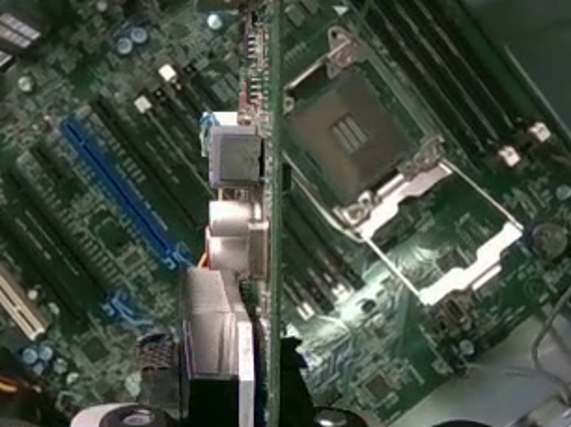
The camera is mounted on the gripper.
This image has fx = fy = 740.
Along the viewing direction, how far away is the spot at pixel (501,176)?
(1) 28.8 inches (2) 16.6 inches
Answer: (2) 16.6 inches
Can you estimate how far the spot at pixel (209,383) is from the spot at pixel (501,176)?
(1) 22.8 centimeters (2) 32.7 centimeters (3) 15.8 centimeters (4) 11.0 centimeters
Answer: (2) 32.7 centimeters
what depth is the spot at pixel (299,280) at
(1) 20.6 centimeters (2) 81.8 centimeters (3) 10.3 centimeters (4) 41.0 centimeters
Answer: (4) 41.0 centimeters
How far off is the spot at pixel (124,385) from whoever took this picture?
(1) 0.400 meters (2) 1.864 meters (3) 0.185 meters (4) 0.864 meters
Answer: (1) 0.400 meters
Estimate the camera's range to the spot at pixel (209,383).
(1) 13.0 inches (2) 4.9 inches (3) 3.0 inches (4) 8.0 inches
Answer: (2) 4.9 inches
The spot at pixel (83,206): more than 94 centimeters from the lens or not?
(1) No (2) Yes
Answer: (1) No
